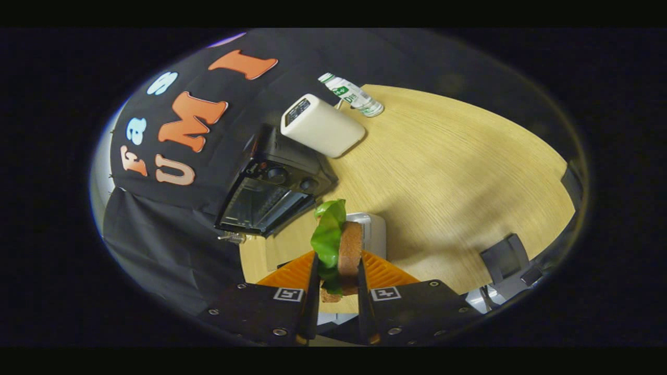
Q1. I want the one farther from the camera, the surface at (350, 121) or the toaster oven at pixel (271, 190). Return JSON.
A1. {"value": "toaster oven at pixel (271, 190)"}

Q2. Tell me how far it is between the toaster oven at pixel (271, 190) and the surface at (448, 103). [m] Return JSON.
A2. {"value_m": 0.47}

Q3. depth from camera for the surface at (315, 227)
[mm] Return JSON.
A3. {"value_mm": 374}

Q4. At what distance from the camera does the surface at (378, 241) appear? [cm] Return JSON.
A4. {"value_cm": 22}

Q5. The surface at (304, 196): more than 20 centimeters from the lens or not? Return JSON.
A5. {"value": true}

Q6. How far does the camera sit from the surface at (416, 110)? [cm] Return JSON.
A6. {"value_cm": 29}

